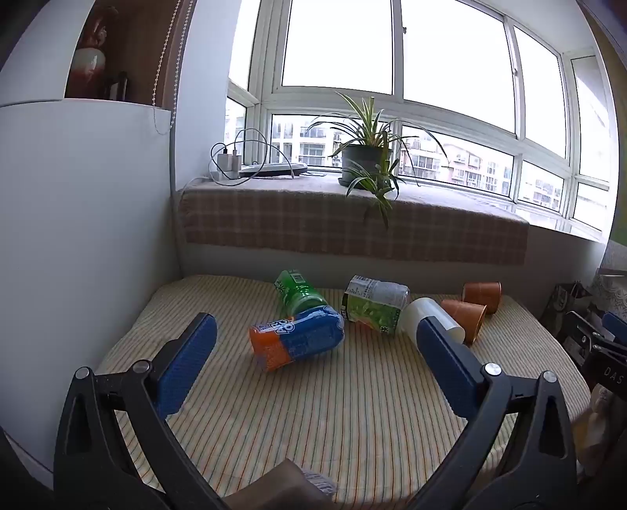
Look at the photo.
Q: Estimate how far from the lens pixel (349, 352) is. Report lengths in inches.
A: approximately 13.3 inches
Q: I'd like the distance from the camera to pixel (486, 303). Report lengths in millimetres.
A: approximately 407 millimetres
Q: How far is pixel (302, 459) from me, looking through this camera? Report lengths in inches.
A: approximately 7.1 inches
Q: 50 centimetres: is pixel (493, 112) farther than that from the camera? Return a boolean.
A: true
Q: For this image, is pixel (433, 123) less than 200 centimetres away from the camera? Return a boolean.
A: true
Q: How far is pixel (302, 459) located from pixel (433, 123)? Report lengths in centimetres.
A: approximately 142.3 centimetres
